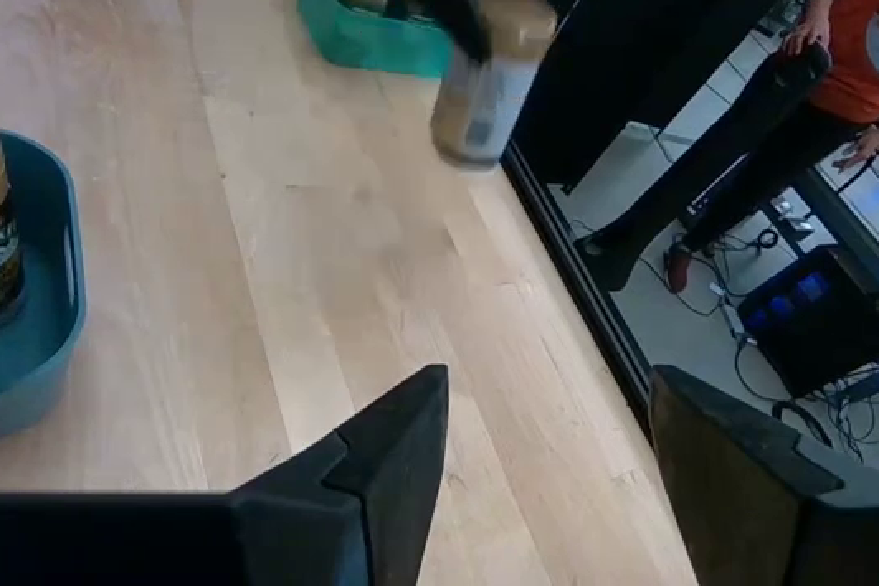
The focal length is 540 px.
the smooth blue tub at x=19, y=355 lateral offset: 26.6 cm to the left
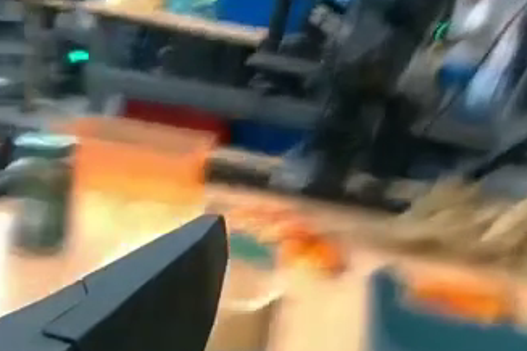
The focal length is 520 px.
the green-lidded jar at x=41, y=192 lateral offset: 27.7 cm to the left
